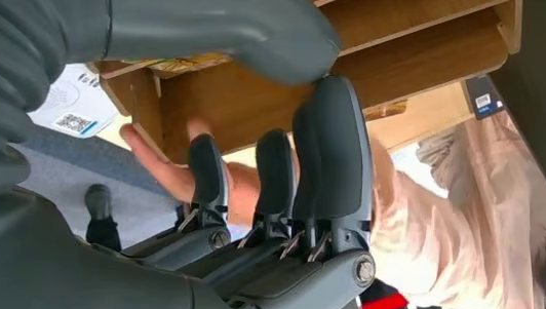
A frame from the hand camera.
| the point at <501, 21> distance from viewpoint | 0.227 meters. |
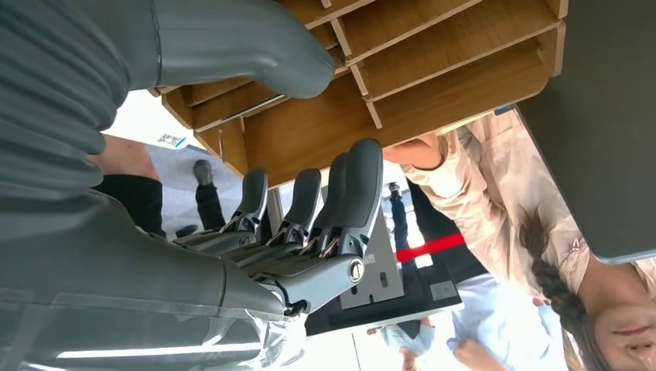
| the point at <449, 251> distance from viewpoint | 1.171 meters. |
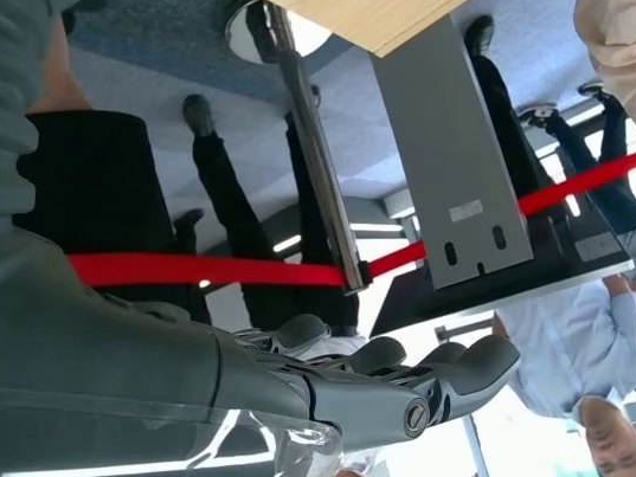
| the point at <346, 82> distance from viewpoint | 2.002 meters. |
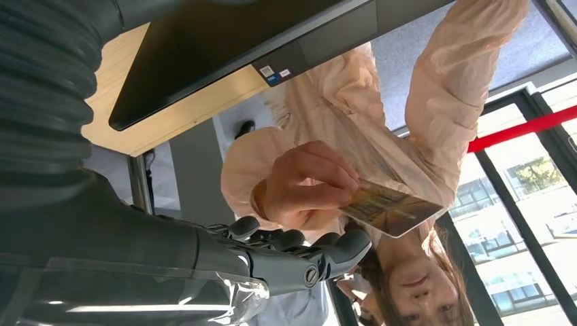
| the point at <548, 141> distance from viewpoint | 2.816 meters. |
